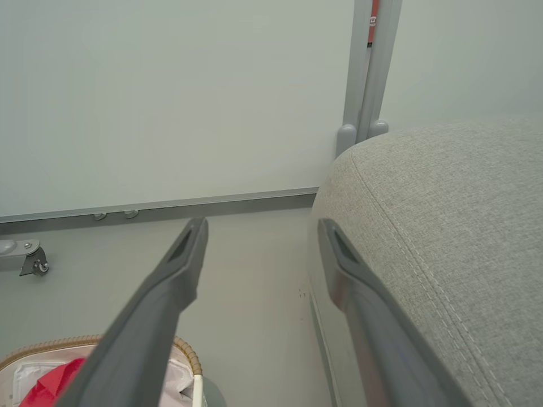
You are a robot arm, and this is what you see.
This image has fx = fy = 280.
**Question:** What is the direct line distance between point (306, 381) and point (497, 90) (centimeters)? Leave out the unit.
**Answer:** 70.3

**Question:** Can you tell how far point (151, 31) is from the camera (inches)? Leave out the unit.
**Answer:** 19.5

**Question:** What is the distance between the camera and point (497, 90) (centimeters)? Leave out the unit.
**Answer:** 61.1

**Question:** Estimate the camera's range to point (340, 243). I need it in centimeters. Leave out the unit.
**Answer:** 9.3

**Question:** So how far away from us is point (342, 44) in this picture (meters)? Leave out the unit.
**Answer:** 0.539

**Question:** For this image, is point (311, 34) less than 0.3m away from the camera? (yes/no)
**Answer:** No

